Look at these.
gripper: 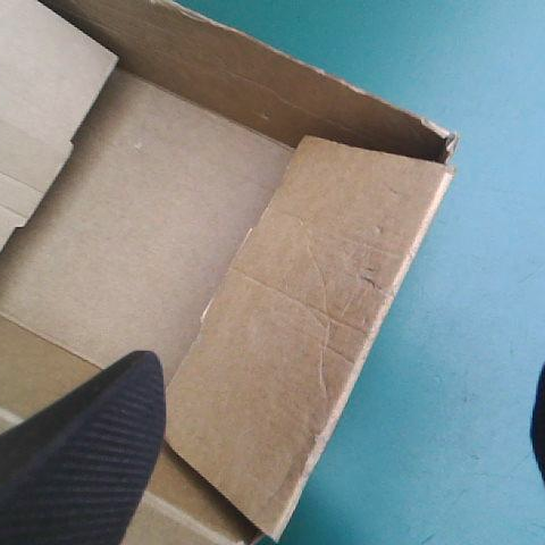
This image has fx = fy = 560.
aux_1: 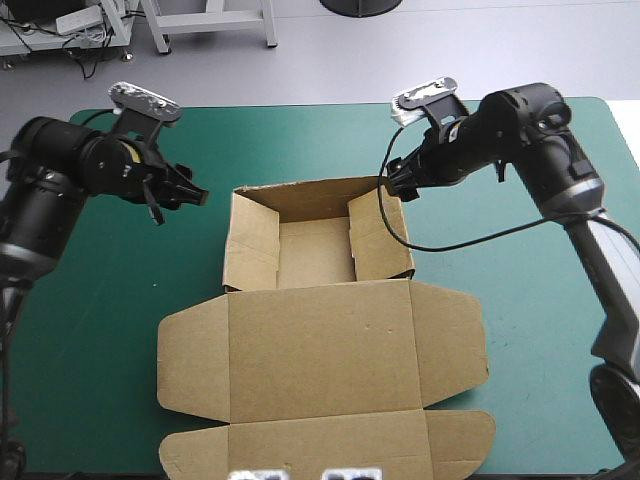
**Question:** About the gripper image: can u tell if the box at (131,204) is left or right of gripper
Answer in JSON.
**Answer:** {"result": "left"}

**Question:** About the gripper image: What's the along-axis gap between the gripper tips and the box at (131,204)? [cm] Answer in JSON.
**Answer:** {"result_cm": 24.8}

